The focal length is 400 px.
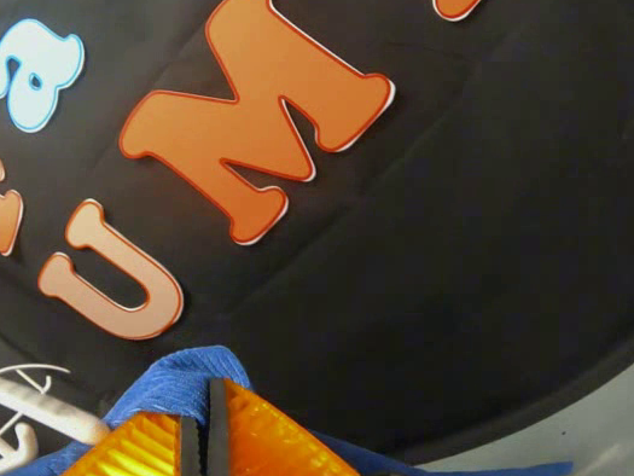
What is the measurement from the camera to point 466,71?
0.55m

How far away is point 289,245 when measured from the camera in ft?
2.08

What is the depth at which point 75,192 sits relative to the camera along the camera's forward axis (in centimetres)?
59.5

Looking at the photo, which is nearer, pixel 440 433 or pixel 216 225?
pixel 216 225

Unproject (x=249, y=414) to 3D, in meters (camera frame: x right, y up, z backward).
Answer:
(-0.017, -0.063, -0.110)

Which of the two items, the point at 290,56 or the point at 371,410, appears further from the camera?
the point at 371,410

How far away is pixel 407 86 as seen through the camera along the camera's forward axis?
554 millimetres

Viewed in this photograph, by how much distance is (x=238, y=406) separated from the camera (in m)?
0.11

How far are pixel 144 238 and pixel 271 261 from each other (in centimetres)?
22.7

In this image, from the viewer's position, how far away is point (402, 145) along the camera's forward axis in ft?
1.92

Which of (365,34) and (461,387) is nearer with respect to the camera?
(365,34)

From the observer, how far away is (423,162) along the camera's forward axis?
1.979 feet

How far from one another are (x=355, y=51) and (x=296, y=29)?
0.10m

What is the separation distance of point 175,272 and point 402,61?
0.56m

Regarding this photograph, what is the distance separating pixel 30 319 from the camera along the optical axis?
2.193ft

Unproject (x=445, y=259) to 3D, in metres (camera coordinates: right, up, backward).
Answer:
(0.227, -0.043, -0.653)

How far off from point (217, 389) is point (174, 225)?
0.55 m
